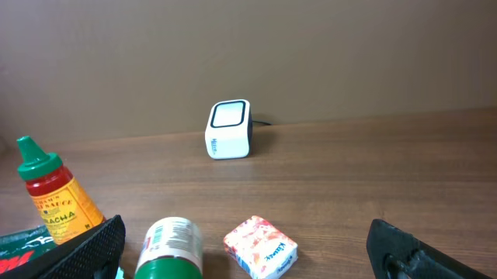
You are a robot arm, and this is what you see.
- Which half of the photo, left or right, would you crop off to get rid of the green lid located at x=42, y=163?
(A) right
(B) left
- B
- If a loop walks image rows from top to bottom, which of the green packet located at x=25, y=244 or the green lid does it hit first?
(A) the green lid
(B) the green packet
- A
- Want the green lid closer to the image centre? Push it from which side, left or right?
(A) left
(B) right
- A
- To extend this photo's scene beyond the green packet located at x=25, y=244, continuing away from the gripper, should I add canvas on the left or right edge?
(A) right
(B) left
- B
